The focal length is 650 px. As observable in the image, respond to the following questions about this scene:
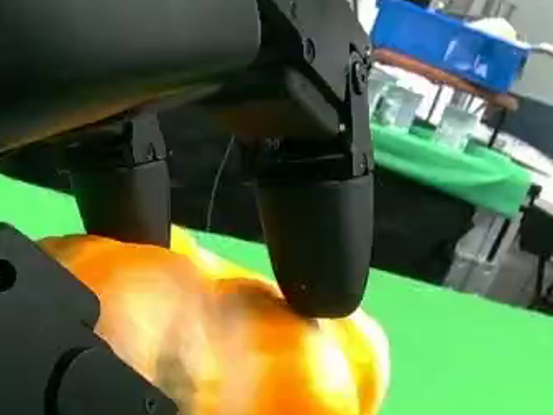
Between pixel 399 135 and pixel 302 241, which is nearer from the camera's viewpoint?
pixel 302 241

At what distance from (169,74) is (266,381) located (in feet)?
0.260

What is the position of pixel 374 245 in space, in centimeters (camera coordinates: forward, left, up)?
(94.6, -14.3, -5.6)

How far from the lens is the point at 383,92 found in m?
0.928

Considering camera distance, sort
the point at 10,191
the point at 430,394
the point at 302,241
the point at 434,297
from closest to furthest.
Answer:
the point at 302,241 → the point at 430,394 → the point at 10,191 → the point at 434,297

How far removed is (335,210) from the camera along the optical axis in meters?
0.137

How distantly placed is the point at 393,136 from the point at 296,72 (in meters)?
0.800

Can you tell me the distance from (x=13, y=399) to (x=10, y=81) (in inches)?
1.84

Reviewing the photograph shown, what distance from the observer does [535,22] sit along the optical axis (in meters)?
1.361

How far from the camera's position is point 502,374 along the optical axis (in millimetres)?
441

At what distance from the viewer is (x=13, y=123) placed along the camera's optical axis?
0.064 meters

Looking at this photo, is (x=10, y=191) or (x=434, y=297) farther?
(x=434, y=297)

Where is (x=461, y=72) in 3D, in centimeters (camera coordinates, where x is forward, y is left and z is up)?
(102.1, -28.9, 21.0)

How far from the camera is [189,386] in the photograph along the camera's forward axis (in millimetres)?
130

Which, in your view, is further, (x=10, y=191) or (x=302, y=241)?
(x=10, y=191)

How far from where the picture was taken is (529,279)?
3.166m

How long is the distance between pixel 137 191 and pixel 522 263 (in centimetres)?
324.3

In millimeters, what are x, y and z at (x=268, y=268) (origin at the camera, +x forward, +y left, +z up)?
(495, 6, -47)

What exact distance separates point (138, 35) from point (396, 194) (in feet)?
2.859

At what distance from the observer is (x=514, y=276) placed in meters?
3.154

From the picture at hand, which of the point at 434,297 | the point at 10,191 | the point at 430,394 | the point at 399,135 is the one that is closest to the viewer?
the point at 430,394

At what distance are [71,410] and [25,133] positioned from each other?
45 millimetres

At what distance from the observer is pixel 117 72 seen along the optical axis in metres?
0.071
